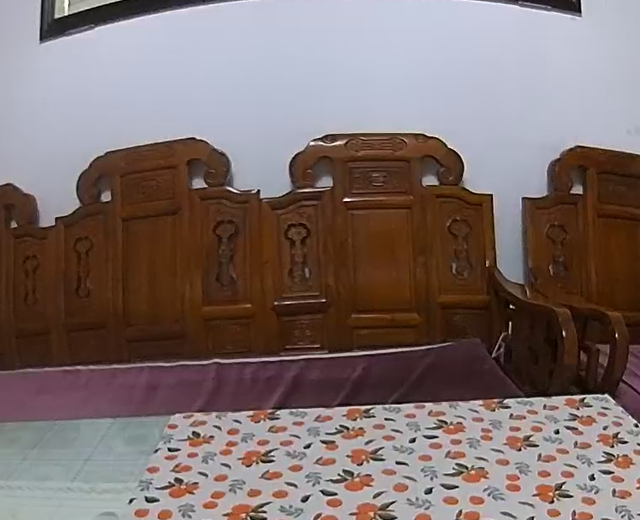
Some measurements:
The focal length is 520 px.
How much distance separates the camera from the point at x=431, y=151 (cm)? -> Approx. 155.8 centimetres
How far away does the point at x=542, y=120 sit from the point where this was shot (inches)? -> Approx. 61.3 inches
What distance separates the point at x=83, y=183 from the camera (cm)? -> Approx. 160.6 centimetres
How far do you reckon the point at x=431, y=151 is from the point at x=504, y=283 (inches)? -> Approx. 18.6 inches
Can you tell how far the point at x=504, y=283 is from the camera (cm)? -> Approx. 137.9 centimetres
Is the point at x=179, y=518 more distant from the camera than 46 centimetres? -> Yes
